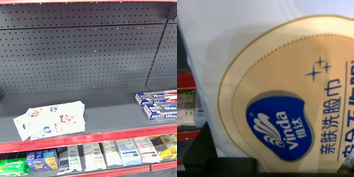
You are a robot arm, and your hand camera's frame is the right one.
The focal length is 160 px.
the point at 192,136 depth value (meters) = 0.658
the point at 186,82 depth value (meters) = 0.371
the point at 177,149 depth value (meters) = 0.924
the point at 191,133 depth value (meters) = 0.665
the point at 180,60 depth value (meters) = 0.370
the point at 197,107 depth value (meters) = 0.671
